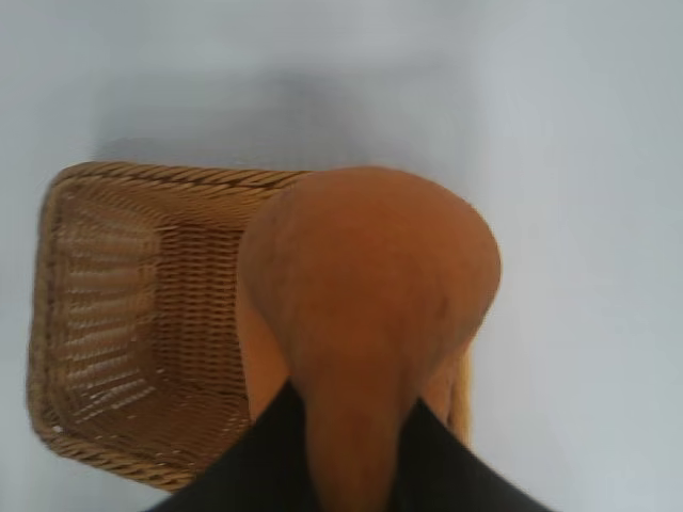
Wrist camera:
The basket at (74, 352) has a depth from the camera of 38 centimetres.
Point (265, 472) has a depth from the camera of 7 centimetres.
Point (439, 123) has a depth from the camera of 36 centimetres.
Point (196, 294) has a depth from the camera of 41 centimetres.
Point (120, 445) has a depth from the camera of 35 centimetres.
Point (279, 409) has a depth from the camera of 9 centimetres.
